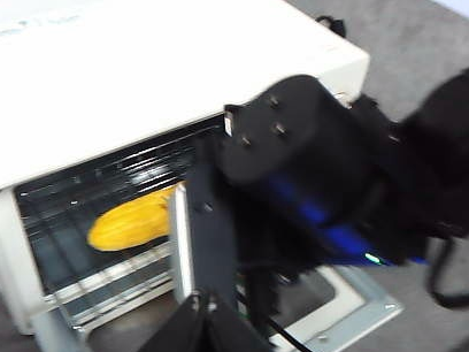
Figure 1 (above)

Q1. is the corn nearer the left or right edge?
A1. Left.

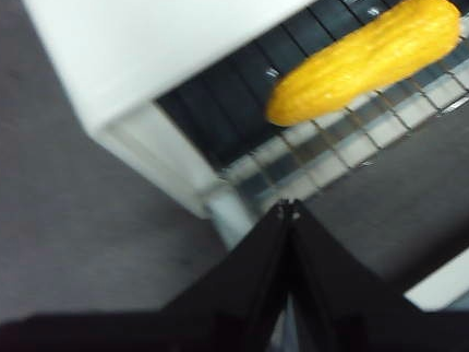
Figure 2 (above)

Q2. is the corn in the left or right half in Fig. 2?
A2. Right.

